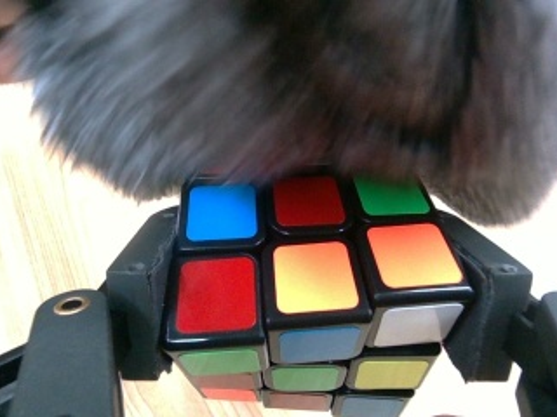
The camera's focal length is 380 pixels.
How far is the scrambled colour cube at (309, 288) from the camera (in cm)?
7.4
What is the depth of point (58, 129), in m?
0.088
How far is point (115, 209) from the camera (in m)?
0.225
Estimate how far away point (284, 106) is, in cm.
8.5
